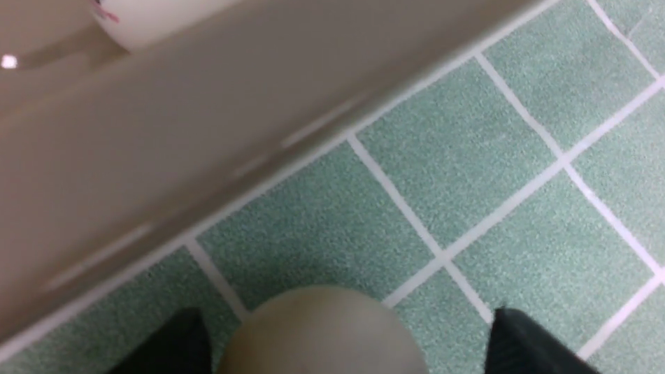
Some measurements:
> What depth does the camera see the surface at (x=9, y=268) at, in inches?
1.7 in
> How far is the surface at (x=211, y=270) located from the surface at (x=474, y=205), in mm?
67 mm
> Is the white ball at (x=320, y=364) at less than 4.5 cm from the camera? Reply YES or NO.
NO
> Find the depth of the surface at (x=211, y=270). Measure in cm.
13.5 cm
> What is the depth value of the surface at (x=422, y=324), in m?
0.144 m
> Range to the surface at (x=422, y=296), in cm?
14.7 cm
